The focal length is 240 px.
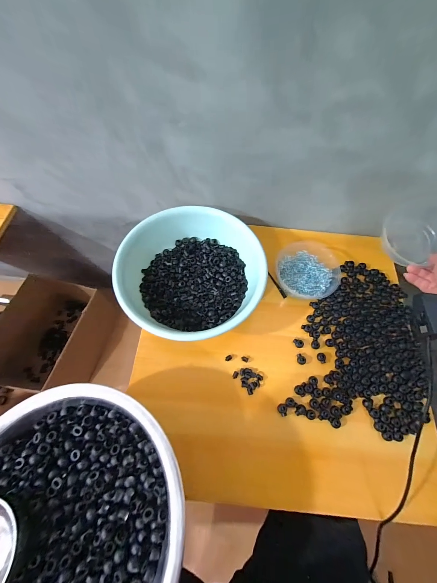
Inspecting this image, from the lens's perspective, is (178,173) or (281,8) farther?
(178,173)

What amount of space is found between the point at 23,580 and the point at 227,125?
2.506 ft

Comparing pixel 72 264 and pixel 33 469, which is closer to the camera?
pixel 33 469

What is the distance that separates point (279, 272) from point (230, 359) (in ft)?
0.763

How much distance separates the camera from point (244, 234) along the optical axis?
52.4cm

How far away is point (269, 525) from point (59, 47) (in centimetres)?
87.5

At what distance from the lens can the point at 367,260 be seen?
605 millimetres

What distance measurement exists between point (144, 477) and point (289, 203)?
62.6 centimetres

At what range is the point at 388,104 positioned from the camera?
38.7 centimetres

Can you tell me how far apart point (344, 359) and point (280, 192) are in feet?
1.333

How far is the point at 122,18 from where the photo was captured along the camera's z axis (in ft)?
1.067

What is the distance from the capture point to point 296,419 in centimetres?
44.9

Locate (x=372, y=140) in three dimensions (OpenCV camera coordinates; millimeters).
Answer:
(282, -275, 432)

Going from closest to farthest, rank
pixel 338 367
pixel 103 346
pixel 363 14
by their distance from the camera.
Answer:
pixel 363 14, pixel 338 367, pixel 103 346

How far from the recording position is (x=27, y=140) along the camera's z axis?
0.480 metres

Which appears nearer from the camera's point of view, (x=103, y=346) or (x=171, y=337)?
(x=171, y=337)

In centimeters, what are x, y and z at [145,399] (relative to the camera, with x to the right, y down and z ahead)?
(-14.5, 21.5, 47.2)

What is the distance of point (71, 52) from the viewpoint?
348 mm

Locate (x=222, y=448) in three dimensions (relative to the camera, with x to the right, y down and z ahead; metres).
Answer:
(0.008, 0.293, 0.442)

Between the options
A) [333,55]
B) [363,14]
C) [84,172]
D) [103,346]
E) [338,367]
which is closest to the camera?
[363,14]

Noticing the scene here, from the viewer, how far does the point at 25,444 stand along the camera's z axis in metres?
0.375

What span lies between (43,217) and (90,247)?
0.149 meters

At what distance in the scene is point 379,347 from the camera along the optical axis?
507 mm
